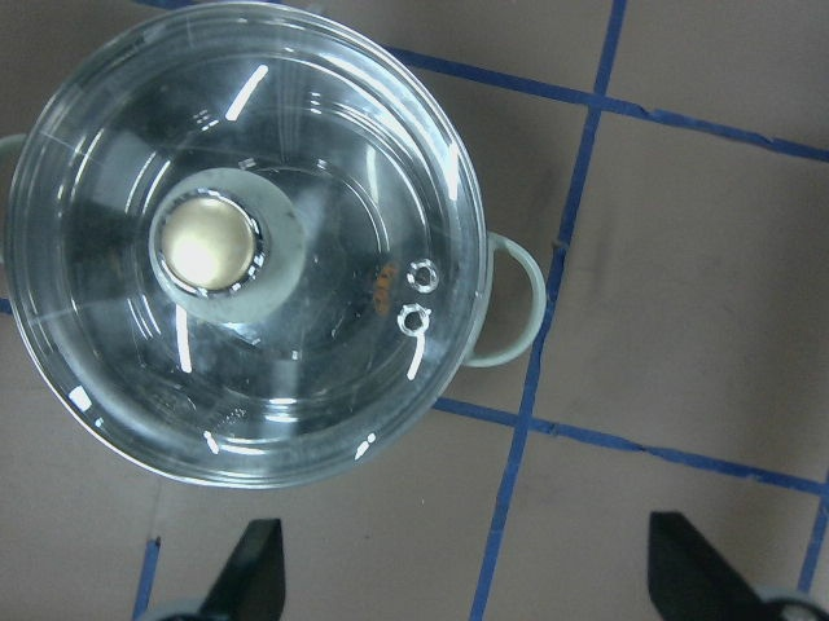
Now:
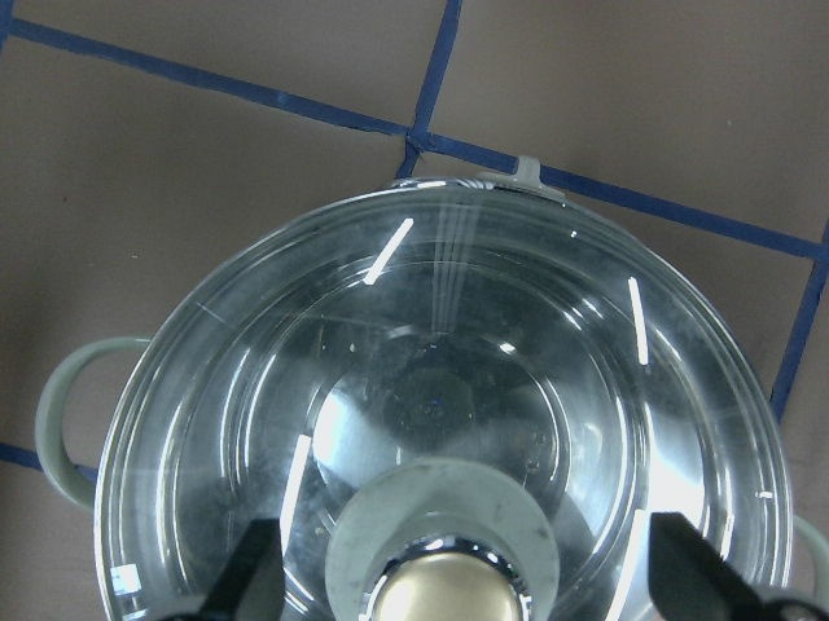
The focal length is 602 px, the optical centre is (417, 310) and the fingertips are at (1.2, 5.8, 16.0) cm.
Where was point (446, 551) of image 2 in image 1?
[213, 198]
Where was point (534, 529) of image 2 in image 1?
[285, 212]
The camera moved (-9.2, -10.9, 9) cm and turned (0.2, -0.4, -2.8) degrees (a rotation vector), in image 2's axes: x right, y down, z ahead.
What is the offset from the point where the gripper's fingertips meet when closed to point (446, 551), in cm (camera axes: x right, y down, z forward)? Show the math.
In image 1: (213, 198)
Lens distortion: small
Corrected for the turn = (213, 198) rotated by (-0.2, 0.4, 2.8) degrees = (223, 191)
Shift in y = 191 - 551 = -360 px
Pixels from centre = 191 - 310 = -119 px
Depth = (focal length · move down - pixels from centre · move ahead) / shift = (602 · (-10.9) - (-119) · 9) / (-360) = (-6561.8 - (-1071)) / (-360) = -5490.8 / (-360) = 15.3 cm
Right of the camera = (x - centre x) · depth / focal length = (446 - 417) · 15.3 / 602 = 0.7 cm
Down from the camera = (y - centre y) · depth / focal length = (551 - 310) · 15.3 / 602 = 6.1 cm
From the fingertips = (right, down, depth) - fingertips = (0.7, 6.1, 15.3) - (1.2, 5.8, 16.0) = (-0.5, 0.3, -0.7) cm
Between the fingers? yes
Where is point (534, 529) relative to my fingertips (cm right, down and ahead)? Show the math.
In image 1: (285, 212)
Lens distortion: small
Corrected for the turn = (285, 212) rotated by (-0.2, 0.4, 2.8) degrees = (294, 208)
Shift in y = 208 - 529 = -321 px
Pixels from centre = 208 - 310 = -102 px
Depth = (focal length · move down - pixels from centre · move ahead) / shift = (602 · (-10.9) - (-102) · 9) / (-321) = (-6561.8 - (-918)) / (-321) = -5643.8 / (-321) = 17.6 cm
Right of the camera = (x - centre x) · depth / focal length = (534 - 417) · 17.6 / 602 = 3.4 cm
Down from the camera = (y - centre y) · depth / focal length = (529 - 310) · 17.6 / 602 = 6.4 cm
From the fingertips = (right, down, depth) - fingertips = (3.4, 6.4, 17.6) - (1.2, 5.8, 16.0) = (2.2, 0.6, 1.6) cm
Between the fingers? no
